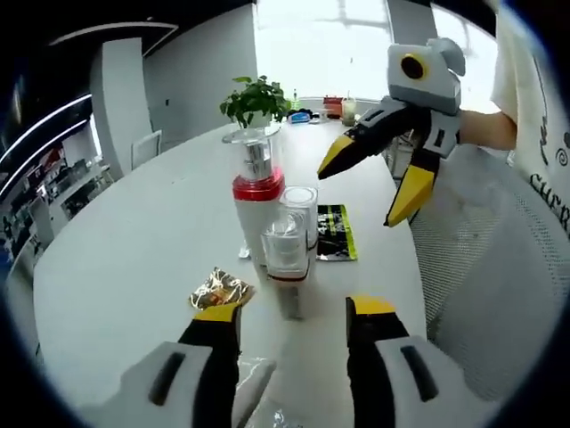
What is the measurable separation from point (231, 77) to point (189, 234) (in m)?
2.656

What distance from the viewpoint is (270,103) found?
84.4 cm

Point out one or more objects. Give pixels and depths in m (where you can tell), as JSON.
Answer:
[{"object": "mesh chair", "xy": [485, 267]}, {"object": "gold foil sachet", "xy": [221, 287], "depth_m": 0.209}, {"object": "white table", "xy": [134, 259], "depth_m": 0.246}, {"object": "potted plant", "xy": [256, 101], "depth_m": 0.814}]

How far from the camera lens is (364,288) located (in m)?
0.195

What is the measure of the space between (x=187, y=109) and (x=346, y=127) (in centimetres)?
265.8

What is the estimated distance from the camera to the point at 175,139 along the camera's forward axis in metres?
2.702

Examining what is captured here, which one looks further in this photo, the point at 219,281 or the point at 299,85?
the point at 299,85

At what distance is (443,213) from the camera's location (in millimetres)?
1273

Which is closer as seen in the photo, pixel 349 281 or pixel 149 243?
pixel 349 281

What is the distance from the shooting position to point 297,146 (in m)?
0.660

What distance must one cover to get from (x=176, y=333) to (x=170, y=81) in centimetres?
354.0

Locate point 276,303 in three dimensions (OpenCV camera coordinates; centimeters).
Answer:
(-1.4, 10.0, 19.1)

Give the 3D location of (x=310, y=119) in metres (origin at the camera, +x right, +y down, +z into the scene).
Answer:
(0.155, -0.687, 1.246)

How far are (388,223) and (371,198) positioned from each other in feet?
0.826

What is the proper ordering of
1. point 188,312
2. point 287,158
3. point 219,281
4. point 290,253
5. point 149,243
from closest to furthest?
point 290,253 → point 188,312 → point 219,281 → point 149,243 → point 287,158

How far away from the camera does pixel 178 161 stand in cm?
68.8

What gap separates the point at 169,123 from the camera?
8.300 ft

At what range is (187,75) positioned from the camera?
201.5 cm
